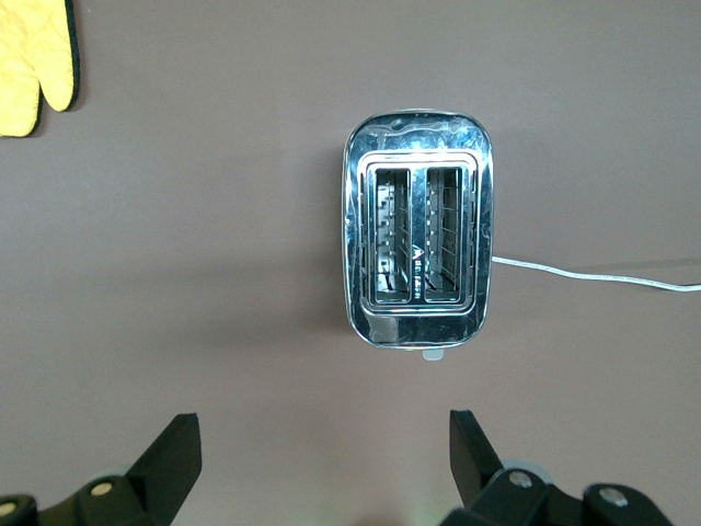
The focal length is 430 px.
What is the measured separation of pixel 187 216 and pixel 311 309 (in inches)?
8.96

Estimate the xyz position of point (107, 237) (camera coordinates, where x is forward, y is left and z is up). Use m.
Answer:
(0.626, 0.365, 0.041)

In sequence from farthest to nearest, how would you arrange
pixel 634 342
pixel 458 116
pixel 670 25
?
pixel 634 342
pixel 670 25
pixel 458 116

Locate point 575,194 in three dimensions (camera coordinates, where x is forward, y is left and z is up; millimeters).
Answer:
(604, -319, 101)

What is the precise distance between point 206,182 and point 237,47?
190mm

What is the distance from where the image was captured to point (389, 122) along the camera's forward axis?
419 mm

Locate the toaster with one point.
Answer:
(418, 229)

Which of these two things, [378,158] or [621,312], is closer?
[378,158]

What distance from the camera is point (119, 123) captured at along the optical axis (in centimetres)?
59.9

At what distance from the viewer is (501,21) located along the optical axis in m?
0.568

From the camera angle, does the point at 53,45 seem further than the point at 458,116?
Yes

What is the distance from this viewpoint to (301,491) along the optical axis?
27.23 inches

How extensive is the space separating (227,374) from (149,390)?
13.0 centimetres

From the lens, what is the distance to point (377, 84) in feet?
1.918

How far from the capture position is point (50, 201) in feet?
2.032

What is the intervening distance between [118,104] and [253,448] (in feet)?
1.829

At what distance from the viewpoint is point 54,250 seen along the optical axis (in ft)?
2.071

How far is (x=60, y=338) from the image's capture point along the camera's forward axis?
65.5 cm
